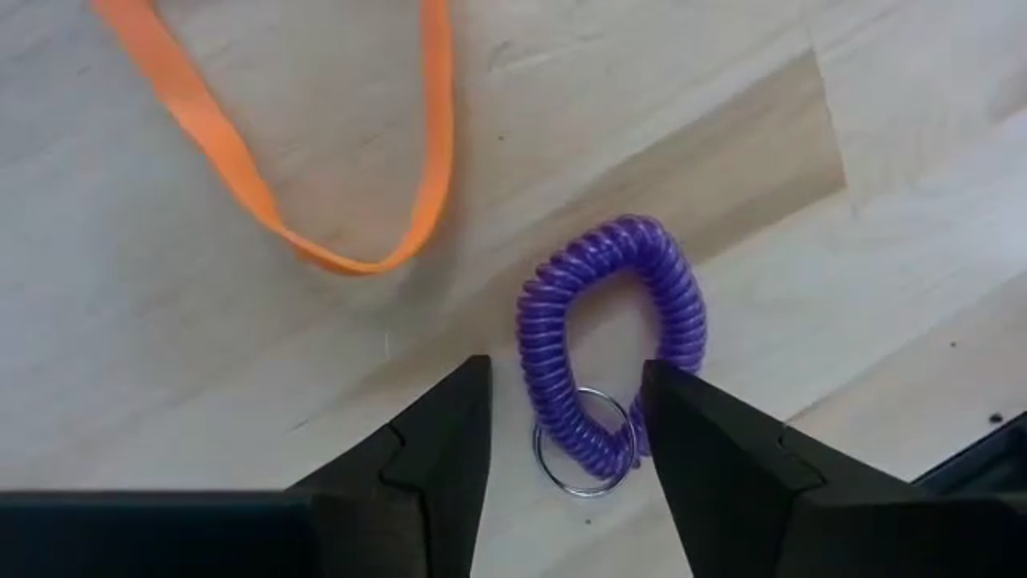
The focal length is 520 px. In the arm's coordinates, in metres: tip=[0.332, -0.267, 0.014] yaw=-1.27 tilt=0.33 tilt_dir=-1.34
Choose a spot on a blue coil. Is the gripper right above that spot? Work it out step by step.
Blue coil: at (629, 243)
Going straight down, the gripper lands at: (564, 385)
Gap right in the picture ≈ 0.010 m
Gap up in the picture ≈ 0.032 m
Picture right, in the arm's axes = (cos(yaw), sin(yaw)) = (cos(-1.27), sin(-1.27)) = (0.296, -0.955)
Picture up, in the arm's axes = (-sin(yaw), cos(yaw)) = (0.955, 0.296)
Move = gap right * picture right + gap up * picture up = 0.010 * (0.296, -0.955) + 0.032 * (0.955, 0.296) = (0.034, 0.000) m
Goal = tip + move = (0.332, -0.267) + (0.034, 0.000) = (0.366, -0.267) m
Distance to move = sqrt(0.034^2 + 0.000^2) = 0.034 m
Lined up (within 0.02 m)? 0.034 >= 0.02, so no
